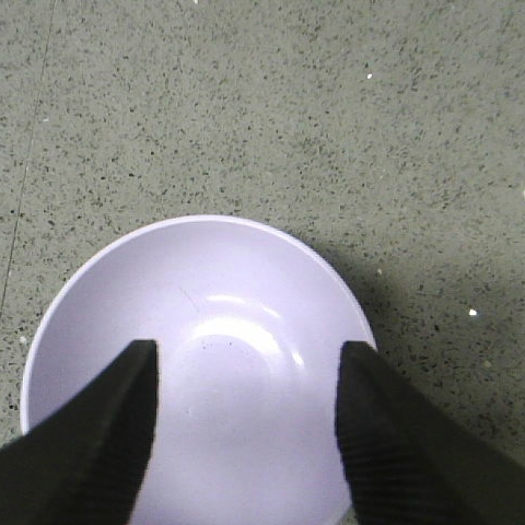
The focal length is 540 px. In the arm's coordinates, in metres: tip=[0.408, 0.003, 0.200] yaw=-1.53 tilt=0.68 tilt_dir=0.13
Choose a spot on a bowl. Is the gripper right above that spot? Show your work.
Bowl: pixel (249, 317)
Where the gripper would land: (263, 400)
Offset right in the picture ≈ -0.007 m
Offset up in the picture ≈ 0.036 m
Picture right, in the arm's axes = (cos(yaw), sin(yaw)) = (cos(-1.53), sin(-1.53)) = (0.041, -0.999)
Picture up, in the arm's axes = (-sin(yaw), cos(yaw)) = (0.999, 0.041)
Move = offset right * picture right + offset up * picture up = -0.007 * (0.041, -0.999) + 0.036 * (0.999, 0.041) = (0.036, 0.008) m
Target = tip + move = (0.408, 0.003) + (0.036, 0.008) = (0.444, 0.011) m
Length of the move = sqrt(0.036^2 + 0.008^2) = 0.037 m
Lined up (within 0.02 m)? 0.037 >= 0.02, so no
